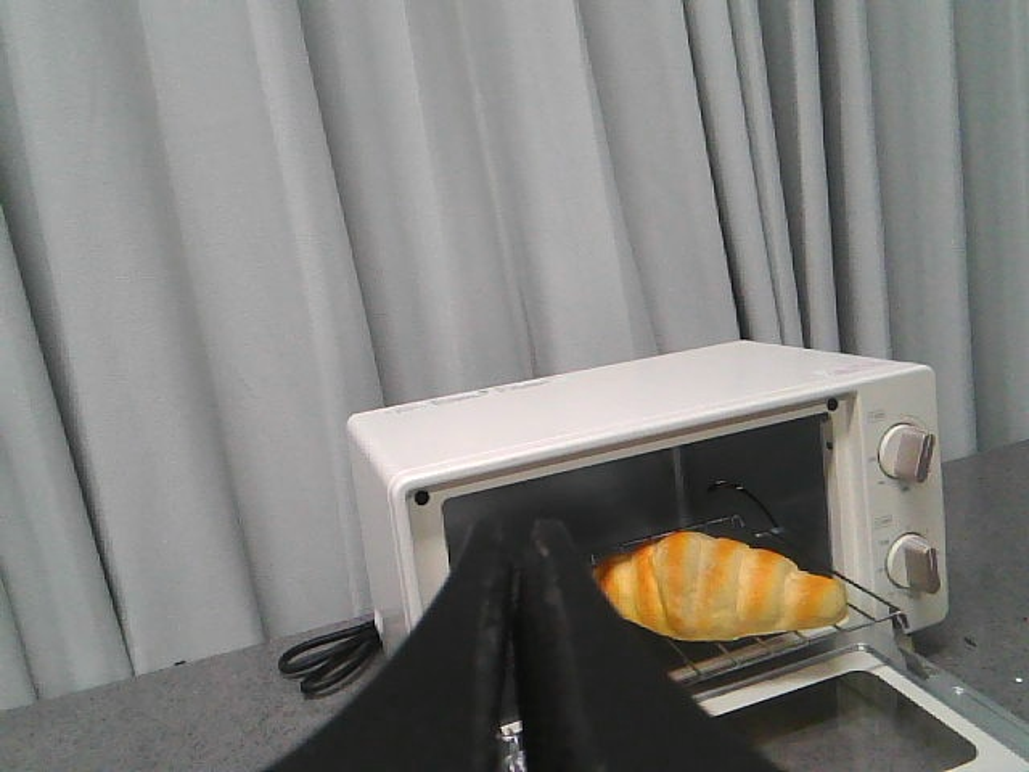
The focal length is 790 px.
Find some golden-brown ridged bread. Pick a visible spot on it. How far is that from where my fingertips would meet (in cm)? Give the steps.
Where the fingertips would meet: pixel (512, 579), depth ≈ 11.6 cm
Golden-brown ridged bread: pixel (692, 586), depth ≈ 45.4 cm
Forward = object depth − fingertip depth = 45.4 − 11.6 = 33.8 cm
Right of the fingertips ≈ 10.1 cm
Down from the fingertips ≈ 9.9 cm
Total distance = √(forward² + right² + down²) = √(33.8² + 10.1² + 9.9²) = 36.6 cm
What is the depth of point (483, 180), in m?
0.747
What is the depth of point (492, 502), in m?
0.544
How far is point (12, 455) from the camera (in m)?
0.621
